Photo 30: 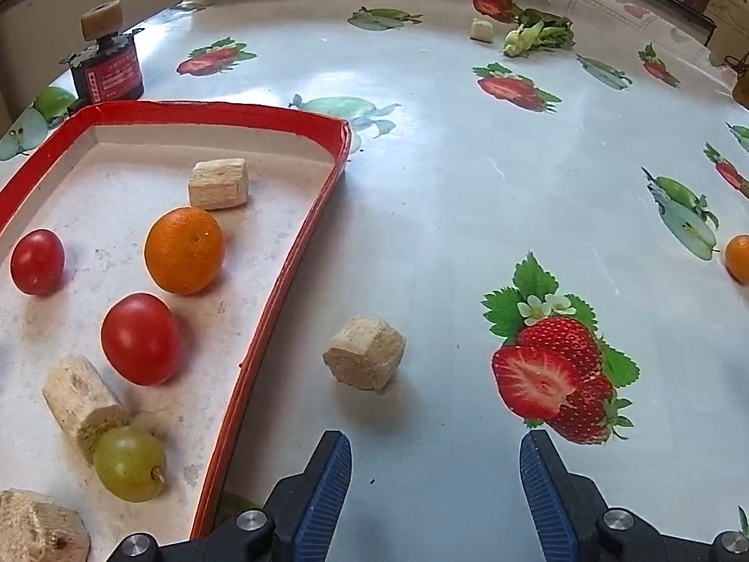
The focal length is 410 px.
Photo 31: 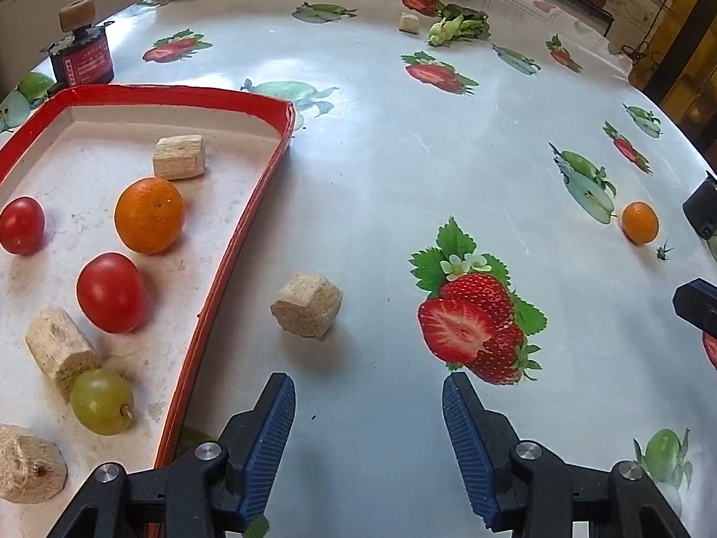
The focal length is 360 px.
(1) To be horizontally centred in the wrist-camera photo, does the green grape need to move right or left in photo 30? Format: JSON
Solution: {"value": "right"}
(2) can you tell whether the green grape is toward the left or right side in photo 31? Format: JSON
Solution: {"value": "left"}
